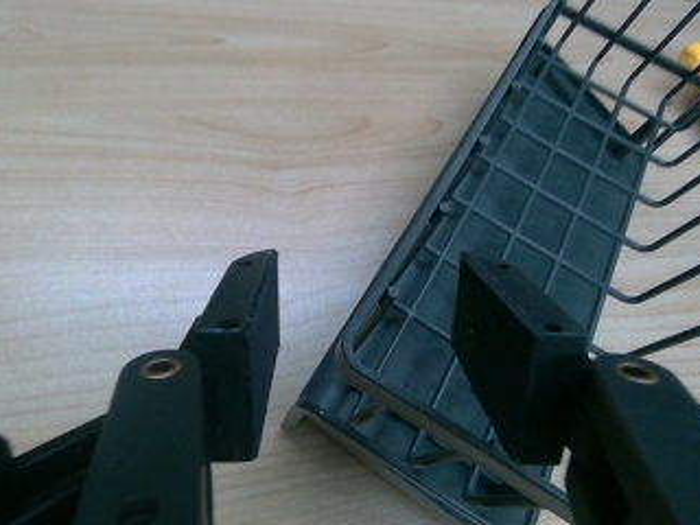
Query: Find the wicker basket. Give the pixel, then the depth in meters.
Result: Not visible.
Query: From where this photo was taken, how far away is the basket at pixel (561, 197) in meters?
Result: 0.252
